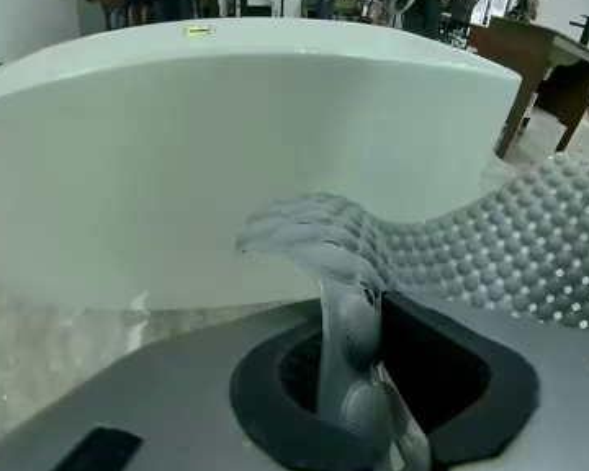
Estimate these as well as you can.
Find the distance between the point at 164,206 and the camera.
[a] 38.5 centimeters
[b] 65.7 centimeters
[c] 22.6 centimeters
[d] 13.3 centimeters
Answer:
[a]
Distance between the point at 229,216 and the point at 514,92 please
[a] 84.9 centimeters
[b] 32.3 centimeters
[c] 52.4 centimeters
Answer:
[c]
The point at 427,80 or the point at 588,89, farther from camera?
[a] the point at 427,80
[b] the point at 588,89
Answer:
[b]
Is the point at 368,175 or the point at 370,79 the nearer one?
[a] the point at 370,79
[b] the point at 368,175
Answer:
[a]
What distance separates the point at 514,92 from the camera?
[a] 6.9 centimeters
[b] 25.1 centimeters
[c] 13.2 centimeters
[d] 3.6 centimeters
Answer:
[b]
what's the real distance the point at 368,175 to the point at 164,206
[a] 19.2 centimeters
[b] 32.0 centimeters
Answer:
[b]
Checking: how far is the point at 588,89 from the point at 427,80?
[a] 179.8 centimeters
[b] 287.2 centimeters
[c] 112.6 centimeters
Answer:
[a]
